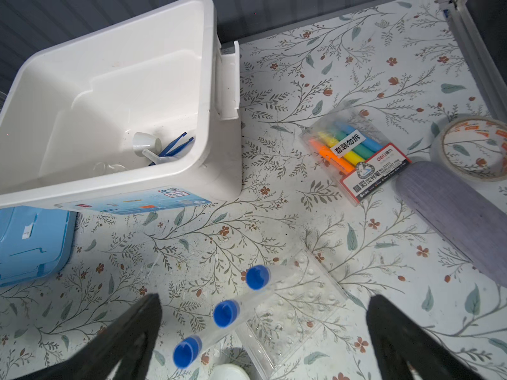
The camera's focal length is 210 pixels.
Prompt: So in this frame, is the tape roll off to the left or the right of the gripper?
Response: right

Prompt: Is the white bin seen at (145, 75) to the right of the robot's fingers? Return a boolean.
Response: false

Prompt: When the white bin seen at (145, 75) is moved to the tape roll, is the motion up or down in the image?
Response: down

